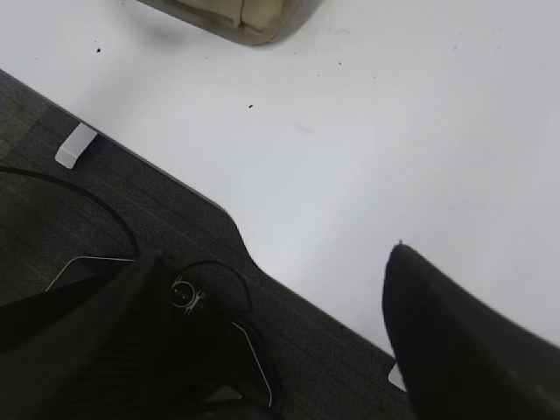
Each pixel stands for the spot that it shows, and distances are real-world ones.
Pixel 247,318 to pixel 484,395, how far?
Answer:
98.3 centimetres
Given 51 centimetres, is pixel 114,103 nearer the camera than that?
Answer:
yes
Is the distance from the camera to pixel 199,315 smaller than the distance from the camera to pixel 441,153?
Answer:
no
In this picture, how far from the camera is pixel 509,355?
Answer:
6.9 centimetres
